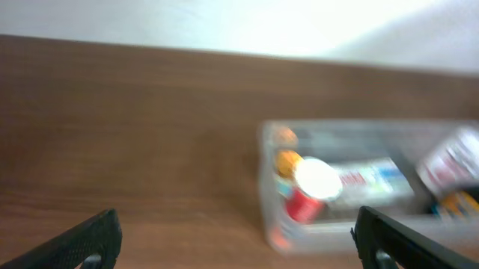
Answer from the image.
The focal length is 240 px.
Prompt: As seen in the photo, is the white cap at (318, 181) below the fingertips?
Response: no

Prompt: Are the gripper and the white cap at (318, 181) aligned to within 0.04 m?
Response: no

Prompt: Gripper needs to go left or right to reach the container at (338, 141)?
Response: right

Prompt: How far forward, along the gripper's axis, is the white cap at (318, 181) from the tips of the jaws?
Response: 0.089 m

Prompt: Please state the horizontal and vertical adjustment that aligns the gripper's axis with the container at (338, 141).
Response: right: 0.131 m, down: 0.077 m

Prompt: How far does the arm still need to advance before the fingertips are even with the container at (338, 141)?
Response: 0.214 m

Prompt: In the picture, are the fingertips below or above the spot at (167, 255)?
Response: above

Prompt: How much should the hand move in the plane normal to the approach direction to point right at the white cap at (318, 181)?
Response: right: 0.064 m, down: 0.048 m

